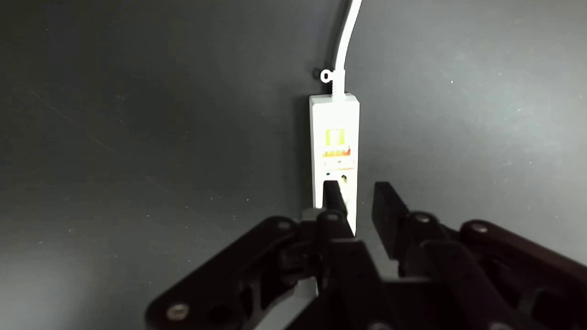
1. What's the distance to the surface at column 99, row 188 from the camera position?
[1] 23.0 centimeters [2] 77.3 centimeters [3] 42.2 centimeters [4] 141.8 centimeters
3
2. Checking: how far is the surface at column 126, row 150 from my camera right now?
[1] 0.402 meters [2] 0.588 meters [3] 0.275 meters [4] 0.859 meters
1
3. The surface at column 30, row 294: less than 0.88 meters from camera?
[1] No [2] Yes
2
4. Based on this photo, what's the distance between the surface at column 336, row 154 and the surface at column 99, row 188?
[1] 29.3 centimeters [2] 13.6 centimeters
1
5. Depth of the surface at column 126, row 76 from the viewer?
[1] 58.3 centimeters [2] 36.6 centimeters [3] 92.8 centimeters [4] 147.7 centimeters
2
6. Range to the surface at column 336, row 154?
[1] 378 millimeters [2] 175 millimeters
1
